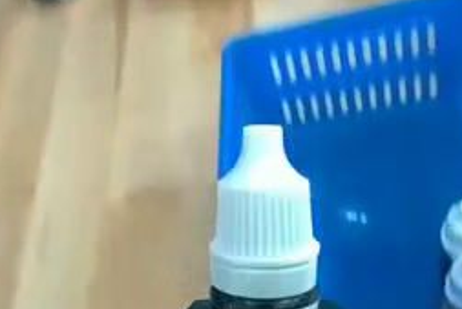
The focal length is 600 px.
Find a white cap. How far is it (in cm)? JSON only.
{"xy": [263, 249], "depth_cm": 8.9}
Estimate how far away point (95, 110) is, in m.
0.366
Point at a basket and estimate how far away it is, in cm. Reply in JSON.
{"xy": [386, 81], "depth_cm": 28.1}
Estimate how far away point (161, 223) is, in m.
0.303
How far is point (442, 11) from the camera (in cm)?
25.3
